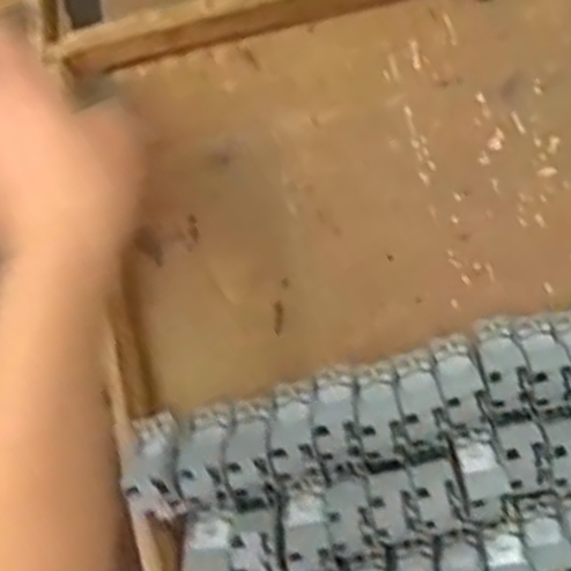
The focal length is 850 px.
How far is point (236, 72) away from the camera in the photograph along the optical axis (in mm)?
537

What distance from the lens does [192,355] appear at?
524 millimetres

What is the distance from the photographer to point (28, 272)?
39.2 cm

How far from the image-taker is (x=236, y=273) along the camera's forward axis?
0.530 meters

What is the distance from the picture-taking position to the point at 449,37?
51.9 cm

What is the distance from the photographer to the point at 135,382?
0.516 meters

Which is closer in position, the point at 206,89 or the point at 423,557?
the point at 423,557

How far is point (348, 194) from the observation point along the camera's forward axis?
20.61 inches

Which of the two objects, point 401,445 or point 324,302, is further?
point 324,302

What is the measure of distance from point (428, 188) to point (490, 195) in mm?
39

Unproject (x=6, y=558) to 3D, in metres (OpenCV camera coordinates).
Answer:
(-0.095, 0.095, 0.326)

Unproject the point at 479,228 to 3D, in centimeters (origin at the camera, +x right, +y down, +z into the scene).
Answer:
(11.9, -3.5, 50.7)

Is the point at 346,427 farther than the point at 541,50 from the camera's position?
No

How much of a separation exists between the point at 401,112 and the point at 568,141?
0.347 feet

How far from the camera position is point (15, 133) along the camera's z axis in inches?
16.85

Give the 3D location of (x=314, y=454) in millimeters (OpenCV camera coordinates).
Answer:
(17, 89, 460)

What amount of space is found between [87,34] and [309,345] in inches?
9.02

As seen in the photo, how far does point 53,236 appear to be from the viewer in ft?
1.312

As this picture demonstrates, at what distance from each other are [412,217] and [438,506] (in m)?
0.172

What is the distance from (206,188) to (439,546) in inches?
9.87

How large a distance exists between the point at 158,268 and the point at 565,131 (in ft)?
0.865
